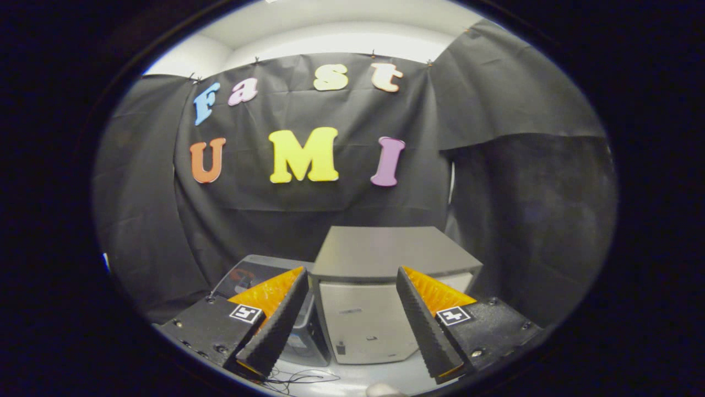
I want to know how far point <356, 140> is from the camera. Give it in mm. 852 mm.
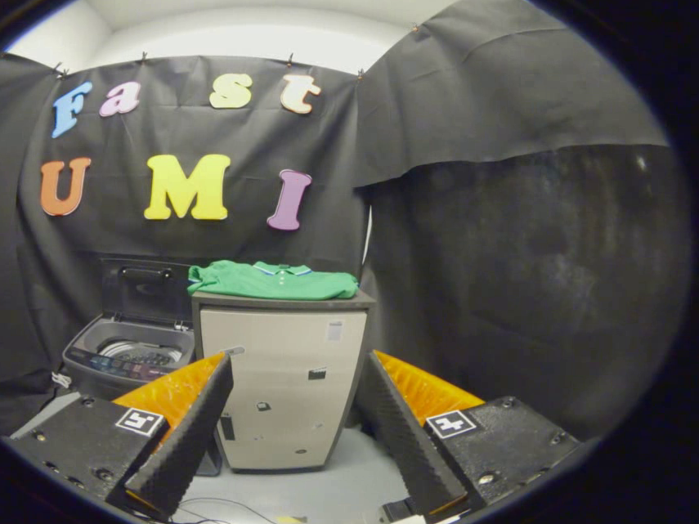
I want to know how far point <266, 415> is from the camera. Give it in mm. 546 mm.
